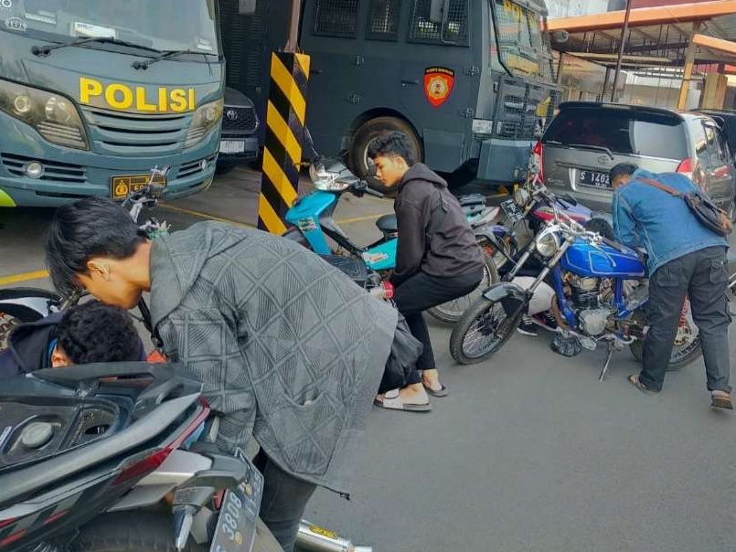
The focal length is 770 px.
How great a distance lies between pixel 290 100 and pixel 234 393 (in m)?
5.32

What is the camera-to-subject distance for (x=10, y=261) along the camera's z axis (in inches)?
229

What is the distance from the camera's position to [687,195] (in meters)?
4.72

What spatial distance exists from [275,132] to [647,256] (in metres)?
3.45

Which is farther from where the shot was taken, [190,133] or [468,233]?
[190,133]

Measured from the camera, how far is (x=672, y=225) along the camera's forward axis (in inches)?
184

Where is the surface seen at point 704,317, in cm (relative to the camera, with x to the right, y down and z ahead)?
(208, 26, 476)

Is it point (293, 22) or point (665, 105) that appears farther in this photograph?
point (665, 105)

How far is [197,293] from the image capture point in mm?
1751

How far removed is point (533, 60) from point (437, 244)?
26.4ft

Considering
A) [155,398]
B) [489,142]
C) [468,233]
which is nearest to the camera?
[155,398]

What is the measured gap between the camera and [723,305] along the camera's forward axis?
15.6 ft

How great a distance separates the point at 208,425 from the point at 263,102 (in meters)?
9.39

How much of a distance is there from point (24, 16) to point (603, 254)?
164 inches

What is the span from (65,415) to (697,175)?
793 cm

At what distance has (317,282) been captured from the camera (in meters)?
1.90

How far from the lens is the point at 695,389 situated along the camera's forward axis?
16.8 feet

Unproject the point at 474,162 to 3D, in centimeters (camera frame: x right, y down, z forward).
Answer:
(143, -152, 1032)

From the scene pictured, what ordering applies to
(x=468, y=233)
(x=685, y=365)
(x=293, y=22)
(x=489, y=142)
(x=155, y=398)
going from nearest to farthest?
(x=155, y=398)
(x=468, y=233)
(x=685, y=365)
(x=293, y=22)
(x=489, y=142)

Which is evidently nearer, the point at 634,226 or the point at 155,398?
the point at 155,398

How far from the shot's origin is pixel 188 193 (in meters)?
6.59

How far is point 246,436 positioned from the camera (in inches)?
73.5

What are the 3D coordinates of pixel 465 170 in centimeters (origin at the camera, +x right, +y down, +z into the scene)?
(136, -146, 1071)
